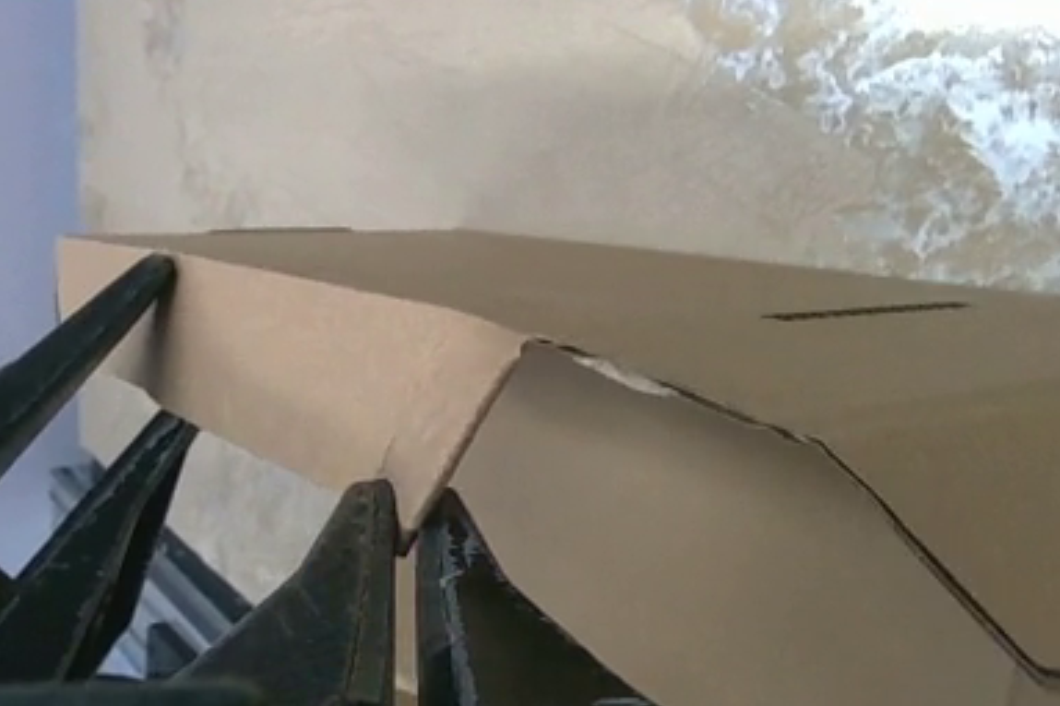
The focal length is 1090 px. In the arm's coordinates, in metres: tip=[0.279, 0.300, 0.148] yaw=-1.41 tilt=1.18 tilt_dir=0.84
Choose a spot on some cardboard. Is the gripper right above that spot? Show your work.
Cardboard: pixel (953, 494)
Spot straight below the gripper: (955, 436)
Offset right in the image ≈ 0.069 m
Offset up in the image ≈ 0.011 m (as if seen from straight overhead; perspective puts the point's pixel below the landing spot)
Image right, in the arm's axes = (cos(yaw), sin(yaw)) = (cos(-1.41), sin(-1.41)) = (0.160, -0.987)
Image up, in the arm's axes = (-sin(yaw), cos(yaw)) = (0.987, 0.160)
Move = offset right · image right + offset up · image up = 0.069 · (0.160, -0.987) + 0.011 · (0.987, 0.160) = (0.022, -0.066) m
Goal = tip + move = (0.279, 0.300) + (0.022, -0.066) = (0.301, 0.234) m
Length of the move = √(0.022² + (-0.066)²) = 0.070 m
Lined up (within 0.02 m)? 0.070 ≥ 0.02, so no
